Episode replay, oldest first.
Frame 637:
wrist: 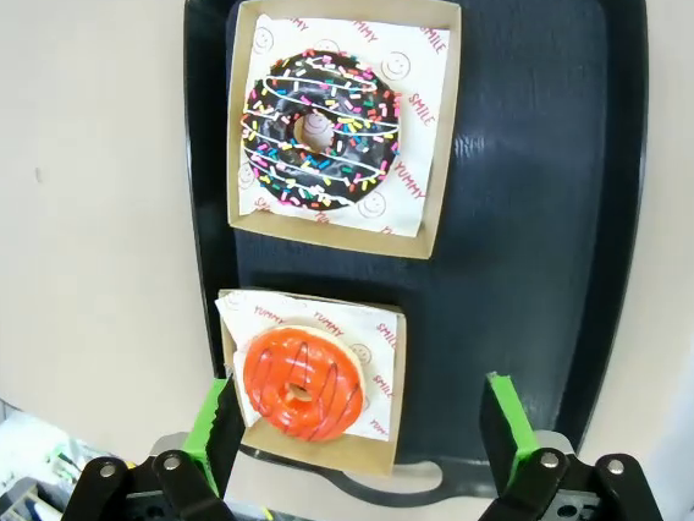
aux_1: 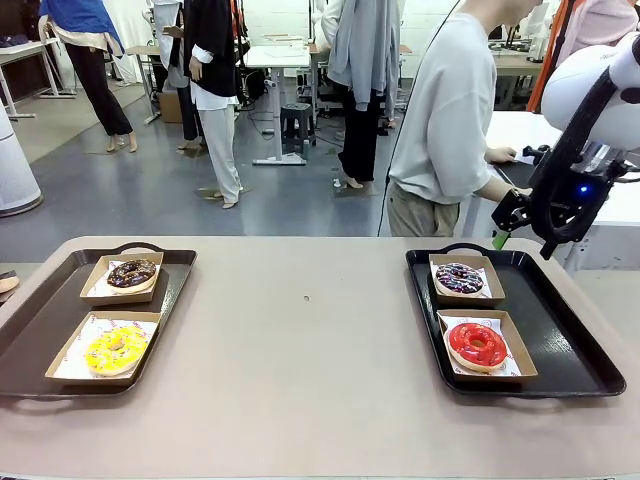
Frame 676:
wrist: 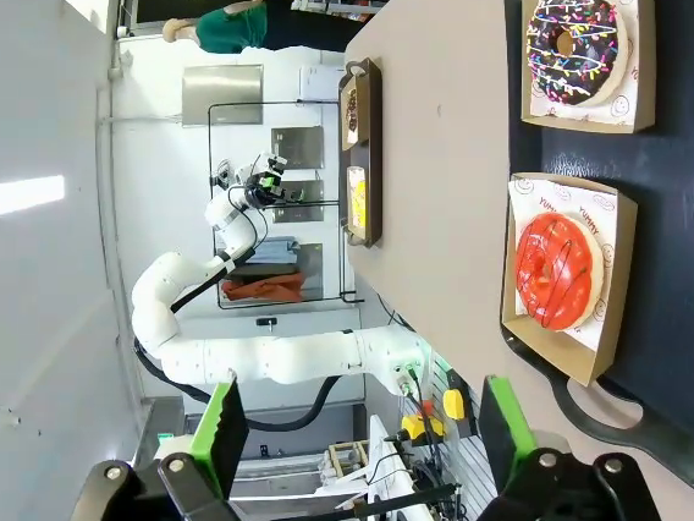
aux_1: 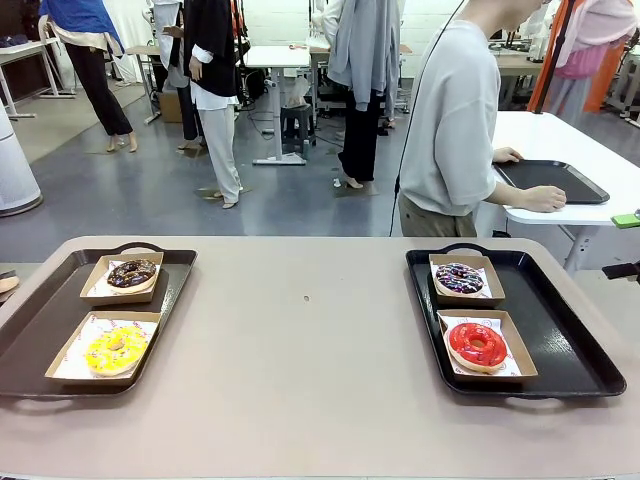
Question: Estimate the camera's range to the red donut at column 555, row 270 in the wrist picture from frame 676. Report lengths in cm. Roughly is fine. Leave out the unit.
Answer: 31

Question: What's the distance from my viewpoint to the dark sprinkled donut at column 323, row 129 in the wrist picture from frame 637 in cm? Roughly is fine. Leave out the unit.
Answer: 24

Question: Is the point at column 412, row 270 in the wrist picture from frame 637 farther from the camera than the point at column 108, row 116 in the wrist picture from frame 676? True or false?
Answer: False

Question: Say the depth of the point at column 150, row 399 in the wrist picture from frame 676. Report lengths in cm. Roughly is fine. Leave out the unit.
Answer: 502

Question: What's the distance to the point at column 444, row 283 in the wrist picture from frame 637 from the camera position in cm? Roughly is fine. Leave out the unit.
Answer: 29

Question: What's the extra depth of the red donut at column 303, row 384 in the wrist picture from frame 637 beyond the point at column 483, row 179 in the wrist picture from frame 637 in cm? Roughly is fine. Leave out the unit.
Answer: 4

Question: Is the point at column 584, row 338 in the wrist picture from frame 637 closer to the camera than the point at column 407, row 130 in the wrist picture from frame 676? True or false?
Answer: True

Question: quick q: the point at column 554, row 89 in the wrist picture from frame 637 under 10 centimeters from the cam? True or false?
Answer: False

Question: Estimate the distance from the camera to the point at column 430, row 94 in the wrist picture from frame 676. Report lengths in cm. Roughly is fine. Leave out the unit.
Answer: 59

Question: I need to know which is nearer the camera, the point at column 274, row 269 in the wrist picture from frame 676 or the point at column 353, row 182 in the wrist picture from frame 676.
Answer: point at column 353, row 182 in the wrist picture from frame 676

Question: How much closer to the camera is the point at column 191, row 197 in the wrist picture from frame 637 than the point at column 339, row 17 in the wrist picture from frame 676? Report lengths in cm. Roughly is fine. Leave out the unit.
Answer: 253

